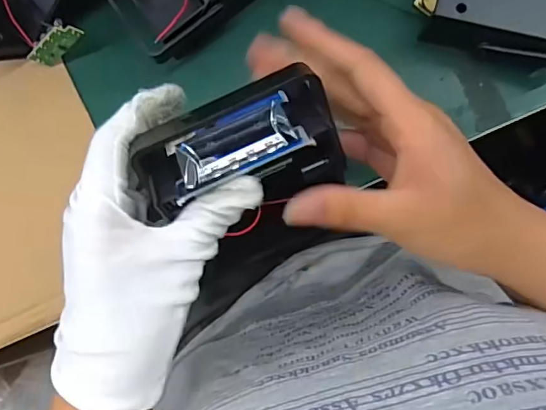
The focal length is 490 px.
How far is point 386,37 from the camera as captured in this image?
0.340 meters

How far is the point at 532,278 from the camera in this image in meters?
0.251

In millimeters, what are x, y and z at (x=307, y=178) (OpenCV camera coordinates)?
(17, -13, 250)

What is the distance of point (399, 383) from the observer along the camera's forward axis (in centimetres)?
21.9

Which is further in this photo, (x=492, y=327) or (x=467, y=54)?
(x=467, y=54)

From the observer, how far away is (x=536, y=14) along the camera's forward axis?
0.302 meters

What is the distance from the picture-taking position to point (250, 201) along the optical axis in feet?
0.724

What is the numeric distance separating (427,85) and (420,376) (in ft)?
0.655

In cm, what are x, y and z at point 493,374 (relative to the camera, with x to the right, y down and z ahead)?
(8.9, 6.9, 21.0)

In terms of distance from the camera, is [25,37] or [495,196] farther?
[25,37]

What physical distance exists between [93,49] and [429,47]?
0.231 m

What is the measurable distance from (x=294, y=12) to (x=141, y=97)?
83 millimetres

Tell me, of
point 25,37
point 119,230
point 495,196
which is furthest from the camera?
point 25,37

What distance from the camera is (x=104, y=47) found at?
33.8 centimetres

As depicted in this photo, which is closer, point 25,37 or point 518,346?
point 518,346

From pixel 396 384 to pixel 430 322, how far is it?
0.145 feet

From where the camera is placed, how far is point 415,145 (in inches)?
8.71

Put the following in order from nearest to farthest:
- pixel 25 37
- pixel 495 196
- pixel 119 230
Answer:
pixel 119 230 < pixel 495 196 < pixel 25 37

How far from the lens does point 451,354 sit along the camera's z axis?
225 mm

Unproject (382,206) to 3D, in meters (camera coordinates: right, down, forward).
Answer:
(0.048, 0.001, 0.223)

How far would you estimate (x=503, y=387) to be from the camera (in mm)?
204

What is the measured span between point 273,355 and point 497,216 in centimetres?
14.1

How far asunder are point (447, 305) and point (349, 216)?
80mm
